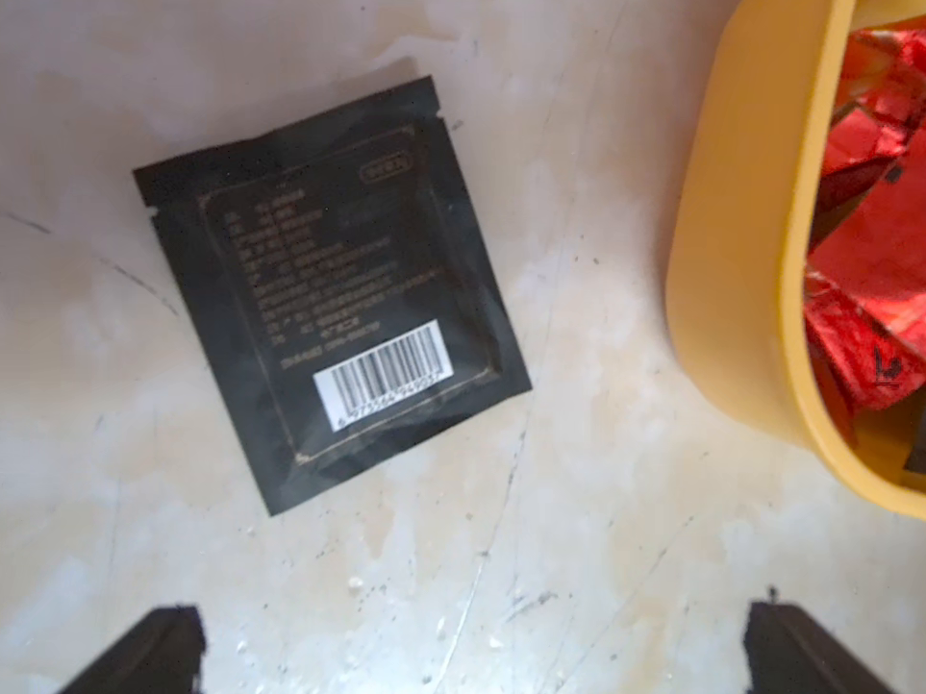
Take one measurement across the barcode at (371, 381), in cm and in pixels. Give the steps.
Real size ~ 3.5 cm
Edges: (323, 403), (444, 349)
Size in the image = sqrt((444 - 323)**2 + (403 - 349)**2) = 133 px
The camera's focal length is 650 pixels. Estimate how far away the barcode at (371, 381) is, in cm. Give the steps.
Depth = focal length * real size / size in the image = 650 * 3.5 / 133 = 17.1 cm
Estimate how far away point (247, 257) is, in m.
0.164
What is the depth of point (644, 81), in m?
0.207
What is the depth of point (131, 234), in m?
0.160
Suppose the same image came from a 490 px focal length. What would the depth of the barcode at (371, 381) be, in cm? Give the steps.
Depth = focal length * real size / size in the image = 490 * 3.5 / 133 = 12.9 cm
